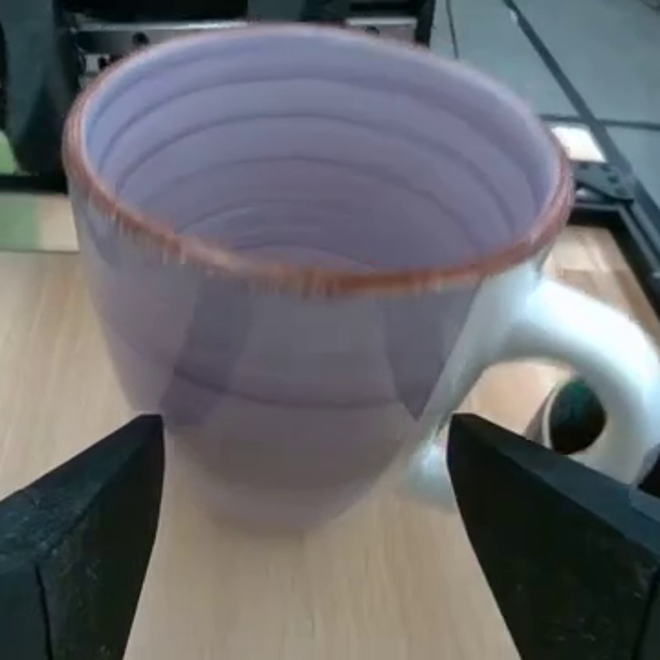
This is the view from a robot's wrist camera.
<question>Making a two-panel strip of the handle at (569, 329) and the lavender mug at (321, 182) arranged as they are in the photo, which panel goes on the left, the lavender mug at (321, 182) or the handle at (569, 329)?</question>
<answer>The lavender mug.</answer>
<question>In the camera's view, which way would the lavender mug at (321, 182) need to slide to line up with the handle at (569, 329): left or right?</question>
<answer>Right.</answer>
